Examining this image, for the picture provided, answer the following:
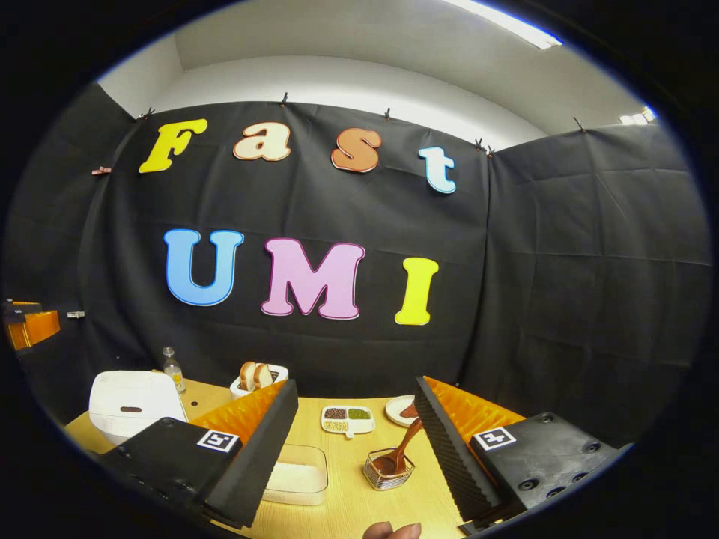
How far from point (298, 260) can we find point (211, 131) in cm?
80.1

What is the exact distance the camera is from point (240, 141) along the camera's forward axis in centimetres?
81.0

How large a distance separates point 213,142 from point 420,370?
1.45 m

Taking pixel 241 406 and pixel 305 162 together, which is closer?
pixel 241 406

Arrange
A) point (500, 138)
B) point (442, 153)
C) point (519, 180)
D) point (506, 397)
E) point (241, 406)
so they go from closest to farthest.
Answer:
point (241, 406), point (506, 397), point (519, 180), point (442, 153), point (500, 138)

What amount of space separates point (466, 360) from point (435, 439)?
3.668 ft

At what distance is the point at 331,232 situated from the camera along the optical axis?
894 millimetres

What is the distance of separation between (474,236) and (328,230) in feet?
2.21

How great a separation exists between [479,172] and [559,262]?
0.69 meters

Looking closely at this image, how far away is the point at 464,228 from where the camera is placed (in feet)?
3.36

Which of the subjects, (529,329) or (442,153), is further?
(442,153)

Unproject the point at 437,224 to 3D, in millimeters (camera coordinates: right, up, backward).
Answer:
(338, 221, -996)

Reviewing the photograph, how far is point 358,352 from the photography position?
34.95 inches

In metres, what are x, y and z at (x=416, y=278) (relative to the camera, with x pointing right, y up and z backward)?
(0.229, -0.039, -0.954)

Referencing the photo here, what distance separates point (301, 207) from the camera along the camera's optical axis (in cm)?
87.7

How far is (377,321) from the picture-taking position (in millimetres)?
912

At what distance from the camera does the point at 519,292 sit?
0.85 m

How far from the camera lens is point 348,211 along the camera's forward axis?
3.002 ft

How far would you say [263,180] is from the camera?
0.85 metres

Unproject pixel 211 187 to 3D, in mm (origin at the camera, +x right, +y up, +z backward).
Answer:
(-583, 374, -771)

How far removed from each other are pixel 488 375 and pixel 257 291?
105.7 centimetres

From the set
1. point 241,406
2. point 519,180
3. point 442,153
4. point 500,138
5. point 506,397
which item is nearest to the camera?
point 241,406

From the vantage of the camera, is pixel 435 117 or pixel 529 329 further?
pixel 435 117
